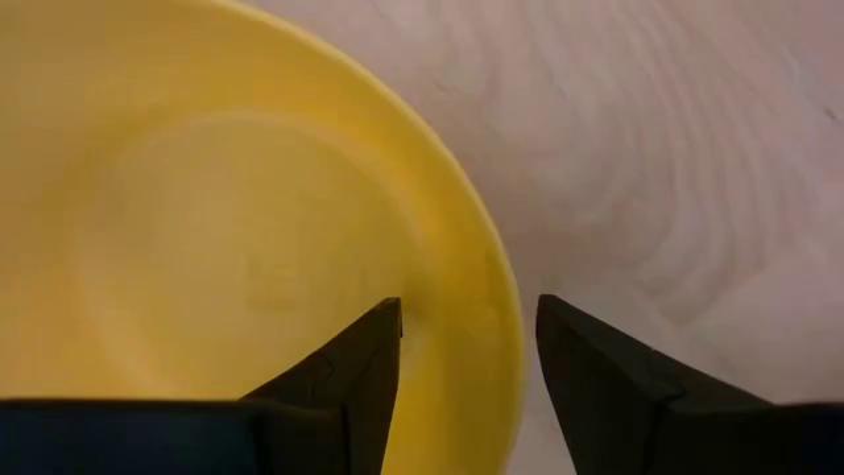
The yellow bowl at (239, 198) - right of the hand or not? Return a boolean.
false
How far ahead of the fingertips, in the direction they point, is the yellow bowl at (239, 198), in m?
roughly 0.013 metres
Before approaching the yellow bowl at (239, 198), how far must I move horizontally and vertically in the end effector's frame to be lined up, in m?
0.060 metres to the left; 0.026 metres up
